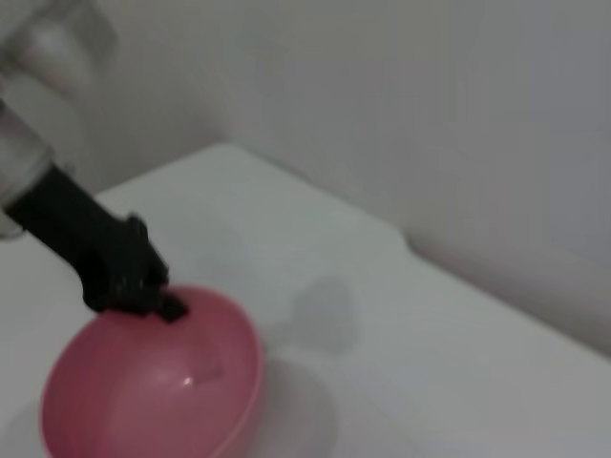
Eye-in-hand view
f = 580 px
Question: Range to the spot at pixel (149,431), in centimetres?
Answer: About 42.3 centimetres.

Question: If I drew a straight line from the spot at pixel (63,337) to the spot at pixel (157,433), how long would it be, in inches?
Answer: They're about 7.0 inches apart.

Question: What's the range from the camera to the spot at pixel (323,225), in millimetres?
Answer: It's roughly 625 millimetres from the lens.

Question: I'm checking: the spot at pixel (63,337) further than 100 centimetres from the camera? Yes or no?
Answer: No

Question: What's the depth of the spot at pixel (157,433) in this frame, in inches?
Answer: Roughly 16.6 inches.

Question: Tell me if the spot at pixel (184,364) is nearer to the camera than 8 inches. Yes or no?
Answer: No

